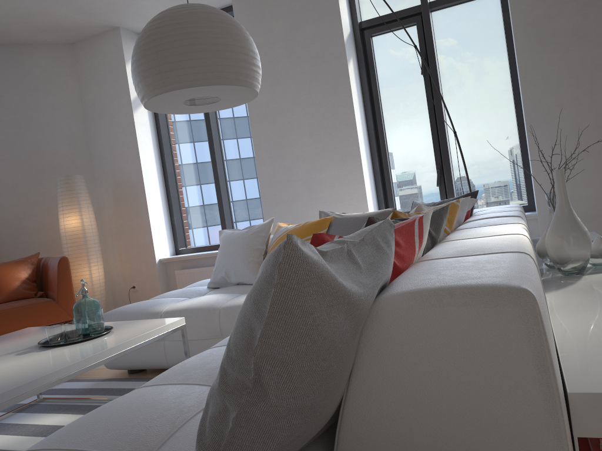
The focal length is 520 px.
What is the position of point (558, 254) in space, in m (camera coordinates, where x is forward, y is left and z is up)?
(1.92, -0.95, -0.11)

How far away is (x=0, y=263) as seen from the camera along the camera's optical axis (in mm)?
4523

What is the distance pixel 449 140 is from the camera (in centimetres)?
460

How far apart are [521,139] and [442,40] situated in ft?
3.67

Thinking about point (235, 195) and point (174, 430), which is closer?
point (174, 430)

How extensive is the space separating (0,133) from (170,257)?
212 cm

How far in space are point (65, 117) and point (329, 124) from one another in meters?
2.91

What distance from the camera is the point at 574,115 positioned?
12.5ft

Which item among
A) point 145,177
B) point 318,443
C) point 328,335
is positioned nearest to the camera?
point 328,335

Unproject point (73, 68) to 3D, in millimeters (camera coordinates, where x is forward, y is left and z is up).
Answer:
(5540, 2421, 1671)

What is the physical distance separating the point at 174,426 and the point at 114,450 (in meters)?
0.14

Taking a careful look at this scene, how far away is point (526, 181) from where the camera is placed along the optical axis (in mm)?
4279

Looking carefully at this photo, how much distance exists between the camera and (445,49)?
4.55 meters

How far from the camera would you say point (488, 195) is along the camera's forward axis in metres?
4.51

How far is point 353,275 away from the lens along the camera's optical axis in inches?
34.9

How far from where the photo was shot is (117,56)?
5.33 m

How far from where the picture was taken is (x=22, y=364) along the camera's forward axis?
205cm

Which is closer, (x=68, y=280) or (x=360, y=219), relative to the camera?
(x=360, y=219)

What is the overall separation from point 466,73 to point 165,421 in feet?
13.5

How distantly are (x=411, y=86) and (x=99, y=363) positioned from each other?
12.0 ft

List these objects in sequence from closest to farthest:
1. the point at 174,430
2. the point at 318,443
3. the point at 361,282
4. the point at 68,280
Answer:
the point at 361,282, the point at 318,443, the point at 174,430, the point at 68,280

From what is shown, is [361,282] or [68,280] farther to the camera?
[68,280]

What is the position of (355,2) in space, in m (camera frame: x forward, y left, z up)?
(4.72, -0.50, 2.03)
